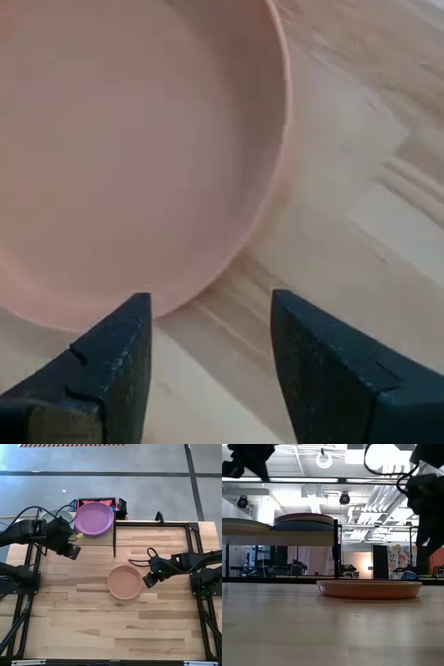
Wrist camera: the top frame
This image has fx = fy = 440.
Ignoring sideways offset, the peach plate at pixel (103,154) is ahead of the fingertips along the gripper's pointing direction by 11.6 cm.
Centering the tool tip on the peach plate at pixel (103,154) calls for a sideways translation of 4.4 cm left.
